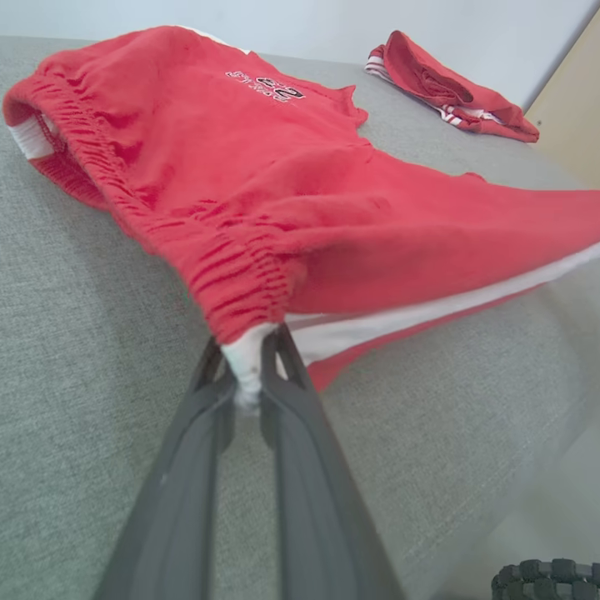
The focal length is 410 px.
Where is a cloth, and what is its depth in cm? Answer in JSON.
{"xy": [470, 105], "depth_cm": 43.5}
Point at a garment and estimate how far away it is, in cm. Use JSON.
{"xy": [199, 148], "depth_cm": 21.5}
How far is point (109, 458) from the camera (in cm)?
13.7
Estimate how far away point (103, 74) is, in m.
0.19
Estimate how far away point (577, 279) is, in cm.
31.8
